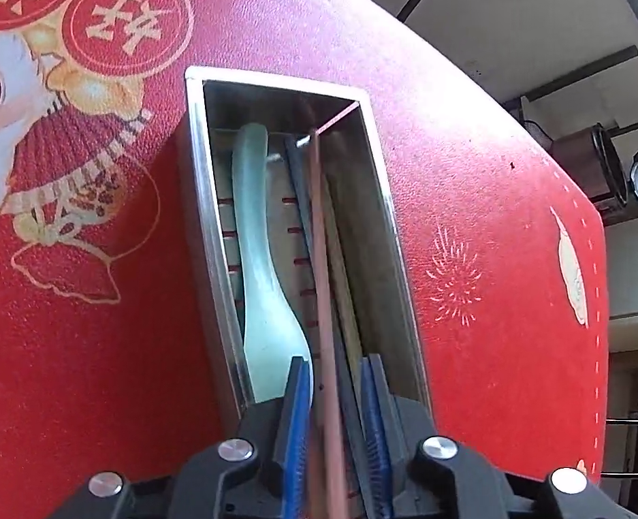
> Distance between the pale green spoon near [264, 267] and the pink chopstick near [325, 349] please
Roughly 5.1 cm.
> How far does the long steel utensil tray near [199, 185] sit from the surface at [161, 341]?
Roughly 6.9 cm.
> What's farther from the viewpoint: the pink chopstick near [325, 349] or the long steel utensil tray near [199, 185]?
The pink chopstick.
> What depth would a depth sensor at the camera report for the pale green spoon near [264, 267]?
Roughly 19.1 cm.
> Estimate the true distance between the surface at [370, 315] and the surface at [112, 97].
Roughly 16.9 cm.
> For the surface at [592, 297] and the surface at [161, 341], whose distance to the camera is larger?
The surface at [592, 297].
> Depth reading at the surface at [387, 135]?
Roughly 27.3 cm.
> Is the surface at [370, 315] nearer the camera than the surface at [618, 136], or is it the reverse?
The surface at [370, 315].
